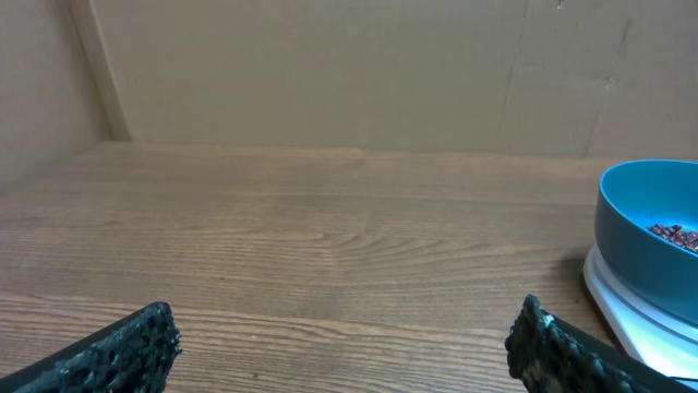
The spot at (40,114) lies at a distance from the brown board wall @ (326,66) of about 45.9 cm.
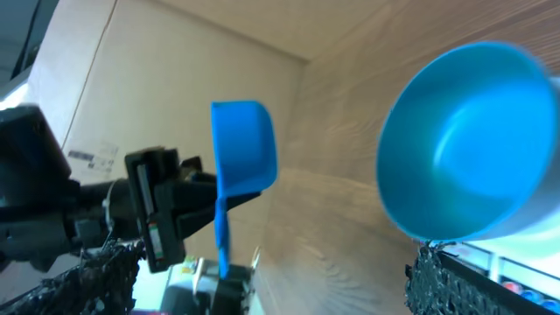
The spot at (245,230) lies at a distance from the little blue scoop @ (243,143) of about 82.0 cm.
